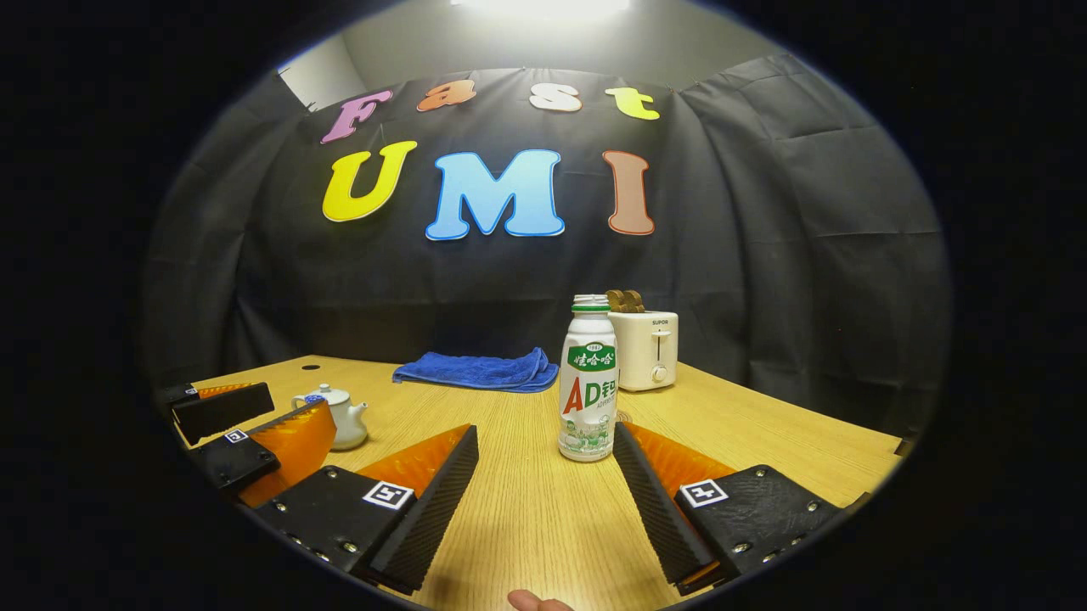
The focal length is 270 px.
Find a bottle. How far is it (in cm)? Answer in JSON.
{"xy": [590, 372], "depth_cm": 23.7}
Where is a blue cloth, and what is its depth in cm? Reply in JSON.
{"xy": [526, 374], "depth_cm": 52.1}
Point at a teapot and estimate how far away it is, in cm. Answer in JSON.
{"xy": [345, 412], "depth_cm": 22.3}
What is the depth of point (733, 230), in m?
0.652
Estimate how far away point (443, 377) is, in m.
0.514
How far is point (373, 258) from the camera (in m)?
0.620
